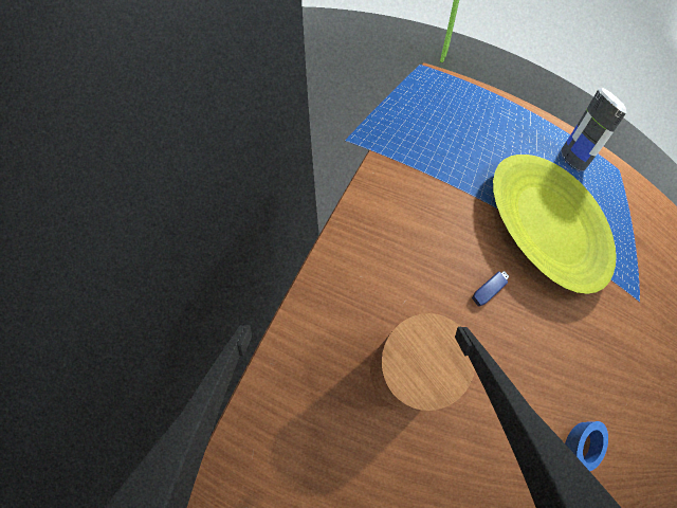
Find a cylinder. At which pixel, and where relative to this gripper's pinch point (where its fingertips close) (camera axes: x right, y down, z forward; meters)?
(421, 364), offset (0.040, 0.027, 0.026)

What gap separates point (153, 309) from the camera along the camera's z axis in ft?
1.40

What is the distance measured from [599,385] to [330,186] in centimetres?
144.0

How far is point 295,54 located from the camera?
51.4cm

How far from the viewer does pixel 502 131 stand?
350mm

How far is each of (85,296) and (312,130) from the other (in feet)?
5.59

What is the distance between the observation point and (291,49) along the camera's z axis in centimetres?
49.1

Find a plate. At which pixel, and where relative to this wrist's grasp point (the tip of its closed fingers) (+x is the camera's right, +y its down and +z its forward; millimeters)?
(555, 222), offset (249, -74, 141)

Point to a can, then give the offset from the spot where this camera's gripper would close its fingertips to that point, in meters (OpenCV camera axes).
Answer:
(593,129), offset (0.350, -0.211, 0.131)

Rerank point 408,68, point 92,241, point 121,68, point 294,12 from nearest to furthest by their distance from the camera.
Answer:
point 121,68, point 92,241, point 294,12, point 408,68

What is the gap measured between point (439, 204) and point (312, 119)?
177.7cm

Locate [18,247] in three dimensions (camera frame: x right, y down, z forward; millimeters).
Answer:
(-338, -7, 163)

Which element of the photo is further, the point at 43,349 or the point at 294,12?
the point at 294,12

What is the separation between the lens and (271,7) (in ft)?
1.21

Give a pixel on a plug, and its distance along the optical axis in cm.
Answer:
[490, 288], 22.6 cm

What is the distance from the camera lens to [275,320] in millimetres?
220

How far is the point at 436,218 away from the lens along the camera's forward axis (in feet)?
0.88

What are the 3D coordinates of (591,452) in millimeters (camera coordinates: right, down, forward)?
(240, 188, 144)

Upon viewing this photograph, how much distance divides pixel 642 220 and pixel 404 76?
7.944 ft

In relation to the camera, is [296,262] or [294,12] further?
[296,262]

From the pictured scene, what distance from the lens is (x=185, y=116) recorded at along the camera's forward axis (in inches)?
13.48
